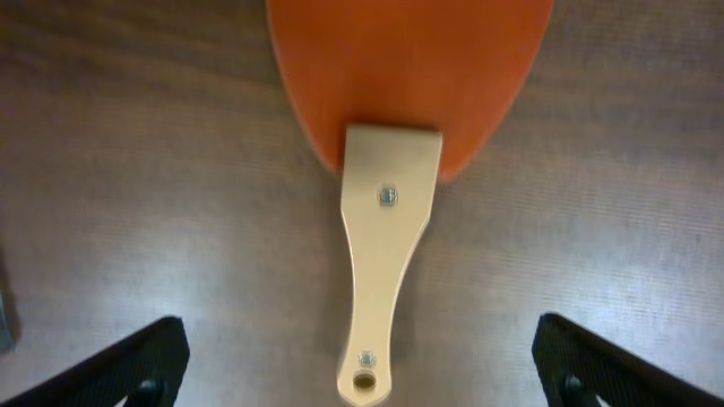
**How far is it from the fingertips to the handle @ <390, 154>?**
Estimated at 0.064m.

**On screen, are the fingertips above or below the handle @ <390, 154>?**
The fingertips appear below the handle @ <390, 154> in the image.

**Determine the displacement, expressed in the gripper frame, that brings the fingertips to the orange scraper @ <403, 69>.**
The gripper should go 0.015m right, 0.058m up and 0.064m forward.

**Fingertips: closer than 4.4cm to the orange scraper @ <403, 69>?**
no

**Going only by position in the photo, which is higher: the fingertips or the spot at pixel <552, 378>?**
The fingertips are higher in the photo.

